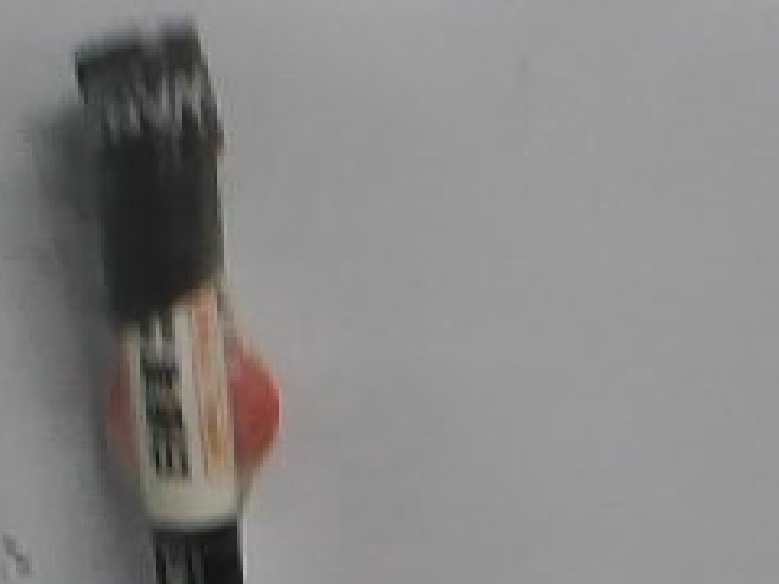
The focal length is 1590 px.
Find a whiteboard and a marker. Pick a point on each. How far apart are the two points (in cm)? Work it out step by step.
Whiteboard: pixel (761, 329), depth ≈ 28.5 cm
Marker: pixel (147, 92), depth ≈ 24.3 cm
Difference in the image plane ≈ 11.1 cm
Depth difference = 28.5 - 24.3 = 4.2 cm
Straight-line distance = √(difference in the image plane² + depth difference²) = √(11.1² + 4.2²) = 11.9 cm
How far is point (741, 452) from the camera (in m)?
0.292
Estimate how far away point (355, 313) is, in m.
0.284
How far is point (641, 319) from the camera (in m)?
0.285
